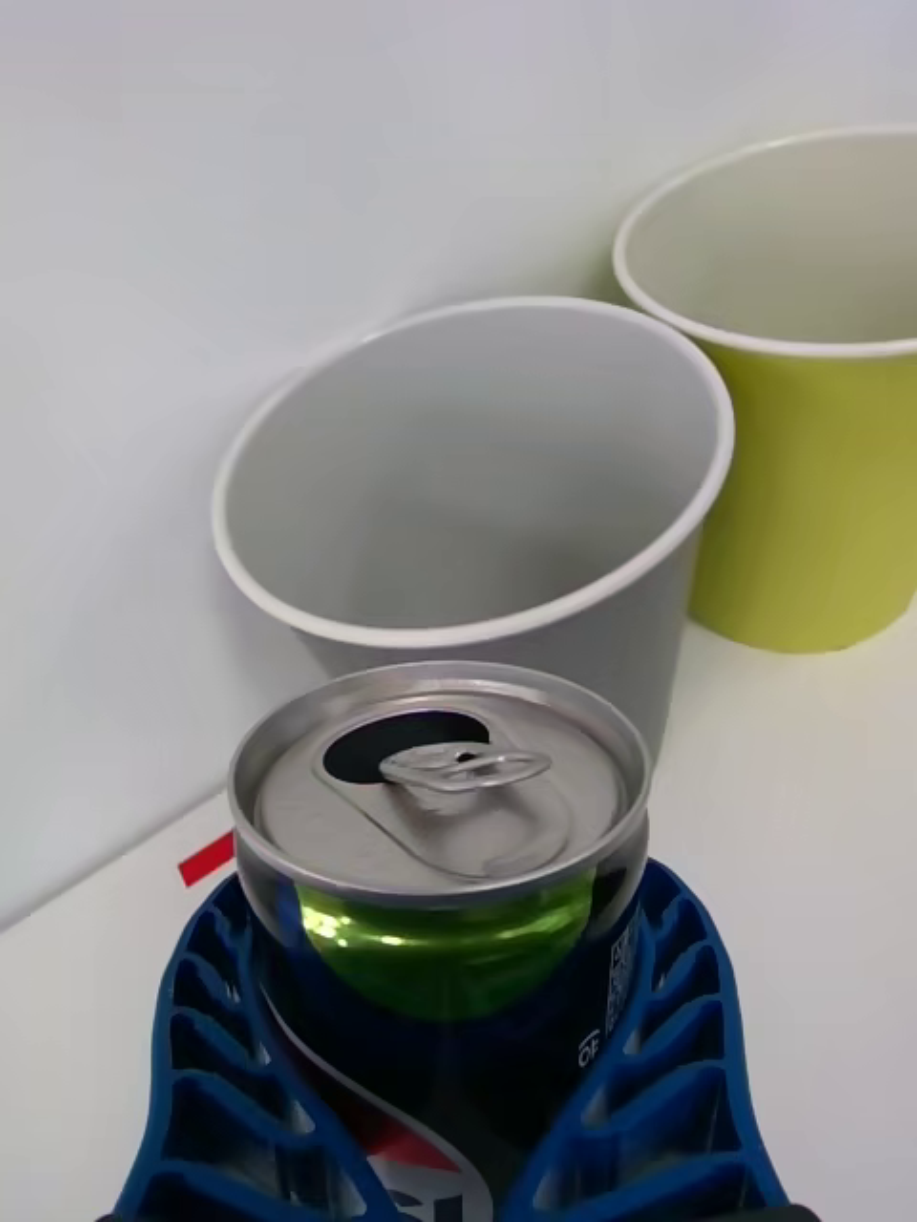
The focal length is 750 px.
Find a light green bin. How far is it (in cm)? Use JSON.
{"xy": [803, 400], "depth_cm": 31.3}
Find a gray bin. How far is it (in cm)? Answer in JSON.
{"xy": [476, 497], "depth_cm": 42.4}
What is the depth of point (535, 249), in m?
0.385
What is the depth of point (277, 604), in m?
0.265
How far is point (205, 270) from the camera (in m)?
0.312
